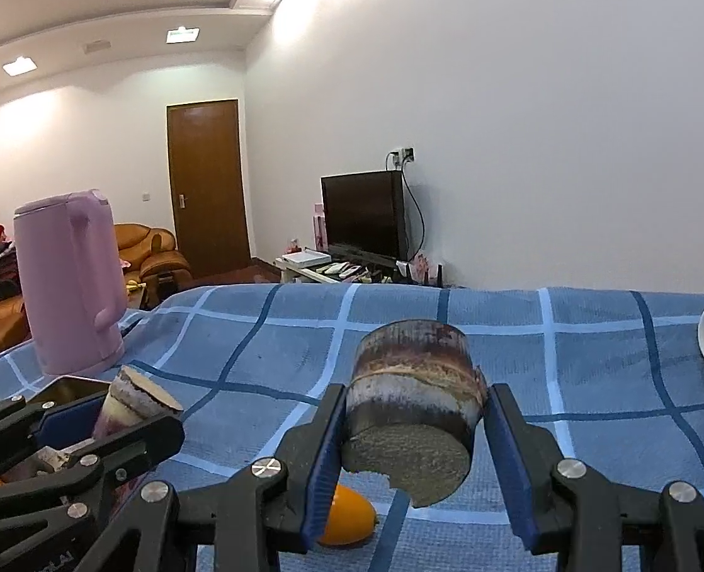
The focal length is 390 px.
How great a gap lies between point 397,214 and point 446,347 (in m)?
1.782

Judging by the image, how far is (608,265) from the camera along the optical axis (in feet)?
3.556

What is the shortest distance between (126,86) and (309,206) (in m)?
2.903

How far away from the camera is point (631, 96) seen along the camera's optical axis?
0.864 m

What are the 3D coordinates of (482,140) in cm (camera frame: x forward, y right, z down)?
(144.9, 52.0, -60.4)

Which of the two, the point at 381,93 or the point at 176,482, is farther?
the point at 381,93

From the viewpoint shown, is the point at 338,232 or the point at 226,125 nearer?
the point at 338,232

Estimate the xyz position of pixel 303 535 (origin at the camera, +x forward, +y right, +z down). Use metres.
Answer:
(0.065, -0.012, 0.049)

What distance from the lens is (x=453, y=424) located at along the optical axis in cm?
9.1

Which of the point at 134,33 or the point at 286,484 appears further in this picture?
the point at 134,33

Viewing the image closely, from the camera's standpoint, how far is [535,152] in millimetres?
1248

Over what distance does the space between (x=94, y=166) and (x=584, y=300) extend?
4.663 meters

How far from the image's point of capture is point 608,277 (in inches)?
42.94

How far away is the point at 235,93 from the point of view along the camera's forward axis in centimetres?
414.8

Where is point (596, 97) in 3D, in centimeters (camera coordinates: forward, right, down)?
(97.4, 77.4, -63.5)

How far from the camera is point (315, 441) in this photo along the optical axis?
0.091 metres

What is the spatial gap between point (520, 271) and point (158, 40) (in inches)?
168.23

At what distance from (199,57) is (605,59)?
4.451 metres

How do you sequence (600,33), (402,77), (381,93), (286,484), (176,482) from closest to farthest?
1. (286,484)
2. (176,482)
3. (600,33)
4. (402,77)
5. (381,93)

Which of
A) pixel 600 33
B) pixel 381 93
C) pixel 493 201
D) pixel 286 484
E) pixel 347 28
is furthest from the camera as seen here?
pixel 347 28

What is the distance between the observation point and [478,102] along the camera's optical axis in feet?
4.639

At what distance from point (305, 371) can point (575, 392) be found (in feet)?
0.837

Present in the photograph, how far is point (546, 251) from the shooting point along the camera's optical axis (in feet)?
4.256
